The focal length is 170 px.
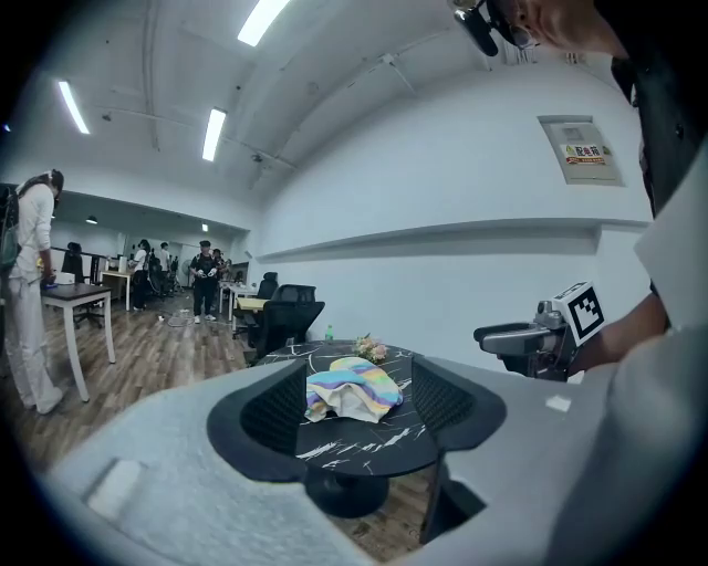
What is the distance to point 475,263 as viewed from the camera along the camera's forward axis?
3.009ft

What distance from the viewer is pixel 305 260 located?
222.4 centimetres

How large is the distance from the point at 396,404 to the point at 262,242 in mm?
3664

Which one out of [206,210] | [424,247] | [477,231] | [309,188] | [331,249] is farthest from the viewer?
[206,210]

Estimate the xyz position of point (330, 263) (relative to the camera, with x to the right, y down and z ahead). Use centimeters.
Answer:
(-29.8, -16.2, 185.6)

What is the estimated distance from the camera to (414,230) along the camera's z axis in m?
1.12

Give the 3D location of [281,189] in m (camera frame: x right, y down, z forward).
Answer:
(-1.502, -1.770, 2.956)

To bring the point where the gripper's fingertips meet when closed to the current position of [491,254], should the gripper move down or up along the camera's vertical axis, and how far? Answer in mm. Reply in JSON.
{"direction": "up", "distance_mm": 195}

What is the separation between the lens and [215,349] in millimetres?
1748

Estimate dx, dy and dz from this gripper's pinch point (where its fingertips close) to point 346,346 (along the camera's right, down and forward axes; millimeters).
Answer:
(-63, 322, 766)

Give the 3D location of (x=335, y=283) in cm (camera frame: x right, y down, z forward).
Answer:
(-22.2, 5.8, 175.0)

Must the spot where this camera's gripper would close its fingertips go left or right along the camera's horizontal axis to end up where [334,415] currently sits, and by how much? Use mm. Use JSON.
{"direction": "left", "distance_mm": 64}

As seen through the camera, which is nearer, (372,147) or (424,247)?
(424,247)

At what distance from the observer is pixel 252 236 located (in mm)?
3546

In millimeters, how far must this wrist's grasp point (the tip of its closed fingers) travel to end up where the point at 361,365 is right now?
486

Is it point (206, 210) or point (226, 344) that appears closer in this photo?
point (226, 344)

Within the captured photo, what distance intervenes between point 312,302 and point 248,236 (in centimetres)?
339.5

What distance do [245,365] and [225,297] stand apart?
288.3cm

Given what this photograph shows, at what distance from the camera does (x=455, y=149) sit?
3.015ft

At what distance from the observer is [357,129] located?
1658 millimetres

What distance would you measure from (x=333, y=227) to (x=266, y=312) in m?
1.03

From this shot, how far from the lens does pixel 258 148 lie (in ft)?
7.06

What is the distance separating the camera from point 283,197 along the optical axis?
9.176 feet

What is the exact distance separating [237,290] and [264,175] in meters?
2.35

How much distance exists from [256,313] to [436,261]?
174.8 cm

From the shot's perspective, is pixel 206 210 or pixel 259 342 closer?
pixel 259 342

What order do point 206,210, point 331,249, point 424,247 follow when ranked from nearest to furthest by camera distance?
point 424,247 < point 331,249 < point 206,210
